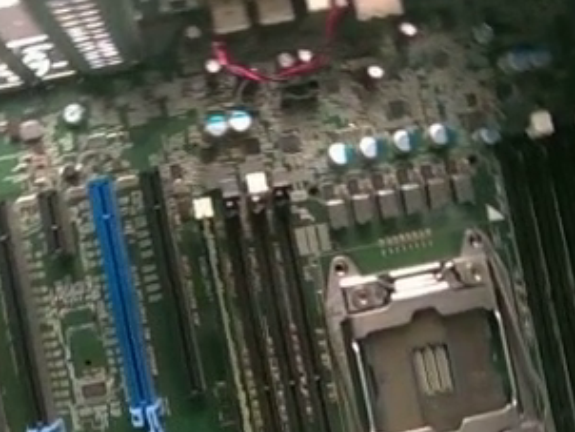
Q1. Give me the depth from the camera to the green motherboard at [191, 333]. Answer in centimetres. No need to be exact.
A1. About 29 centimetres.

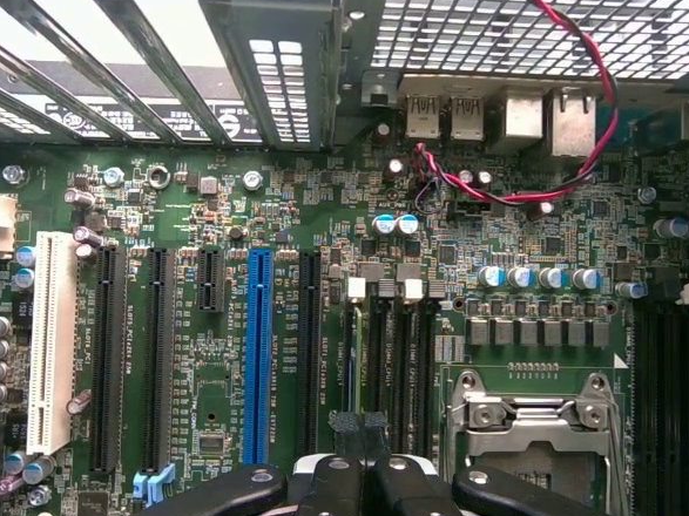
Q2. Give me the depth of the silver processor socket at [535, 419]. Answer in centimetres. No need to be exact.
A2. About 19 centimetres.

